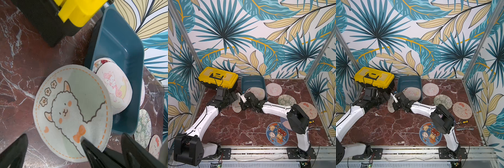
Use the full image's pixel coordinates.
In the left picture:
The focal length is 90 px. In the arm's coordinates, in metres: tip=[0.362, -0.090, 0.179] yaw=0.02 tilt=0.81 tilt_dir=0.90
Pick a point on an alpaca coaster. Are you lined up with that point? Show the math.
Alpaca coaster: at (71, 104)
Where the gripper would land if lowered vertically: (38, 114)
Offset right in the picture ≈ 0.039 m
Offset up in the picture ≈ 0.023 m
Picture right, in the arm's axes = (cos(yaw), sin(yaw)) = (cos(0.02), sin(0.02)) = (1.000, 0.020)
Picture up, in the arm's axes = (-sin(yaw), cos(yaw)) = (-0.020, 1.000)
Move = offset right × picture right + offset up × picture up = 0.039 × (1.000, 0.020) + 0.023 × (-0.020, 1.000) = (0.039, 0.024) m
Target = tip + move = (0.362, -0.090) + (0.039, 0.024) = (0.401, -0.066) m
Length of the move = √(0.039² + 0.024²) = 0.046 m
Lined up (within 0.02 m)? 0.046 ≥ 0.02, so no
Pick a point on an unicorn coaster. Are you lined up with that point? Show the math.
Unicorn coaster: at (114, 87)
Where the gripper would land if lowered vertically: (38, 114)
Offset right in the picture ≈ 0.260 m
Offset up in the picture ≈ 0.067 m
Picture right, in the arm's axes = (cos(yaw), sin(yaw)) = (cos(0.02), sin(0.02)) = (1.000, 0.020)
Picture up, in the arm's axes = (-sin(yaw), cos(yaw)) = (-0.020, 1.000)
Move = offset right × picture right + offset up × picture up = 0.260 × (1.000, 0.020) + 0.067 × (-0.020, 1.000) = (0.259, 0.072) m
Target = tip + move = (0.362, -0.090) + (0.259, 0.072) = (0.621, -0.018) m
Length of the move = √(0.259² + 0.072²) = 0.269 m
Lined up (within 0.02 m)? 0.269 ≥ 0.02, so no
